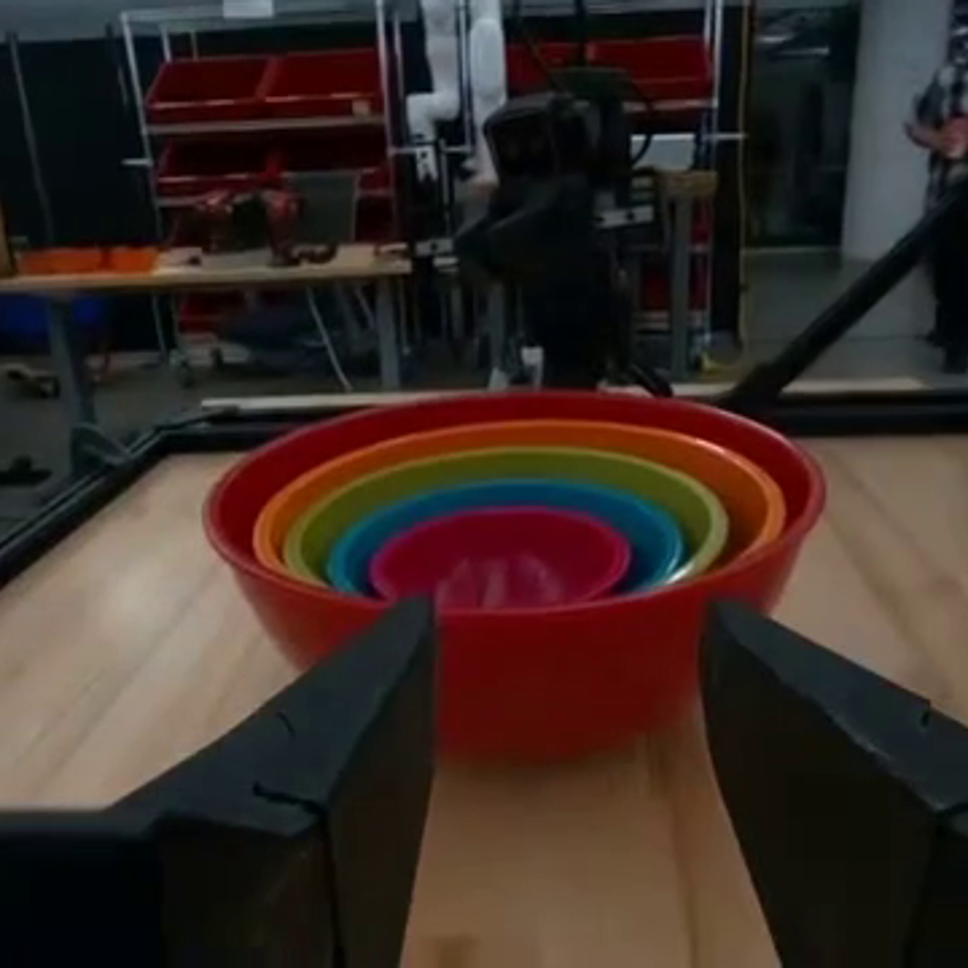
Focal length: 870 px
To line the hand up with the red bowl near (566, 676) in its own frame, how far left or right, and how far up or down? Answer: right by 0.8 centimeters, down by 9.8 centimeters
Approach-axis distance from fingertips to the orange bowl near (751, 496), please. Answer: 26.6 centimeters
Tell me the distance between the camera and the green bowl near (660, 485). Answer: 42.2 centimeters
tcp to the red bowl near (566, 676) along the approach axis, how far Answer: 15.0 centimeters
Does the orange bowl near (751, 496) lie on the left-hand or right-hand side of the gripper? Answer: right
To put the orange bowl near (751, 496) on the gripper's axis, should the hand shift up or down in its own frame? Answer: down
